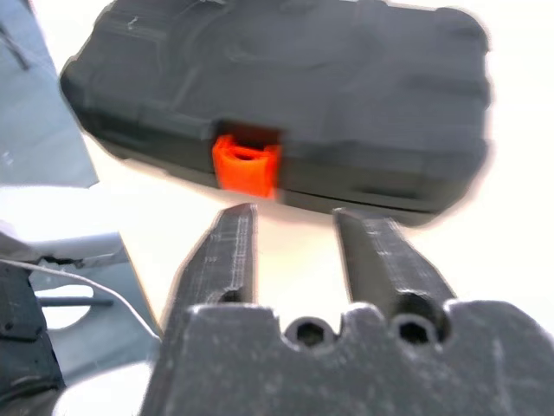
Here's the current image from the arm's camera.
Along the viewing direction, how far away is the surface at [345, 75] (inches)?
It's about 7.7 inches away.
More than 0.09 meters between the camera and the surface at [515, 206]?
yes
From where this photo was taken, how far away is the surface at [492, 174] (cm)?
23.4 centimeters from the camera.
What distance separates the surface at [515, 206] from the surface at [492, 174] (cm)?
About 2.5 centimeters.
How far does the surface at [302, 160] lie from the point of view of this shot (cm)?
It's 17.9 centimeters away.
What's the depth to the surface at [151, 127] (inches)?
Looks like 7.5 inches.
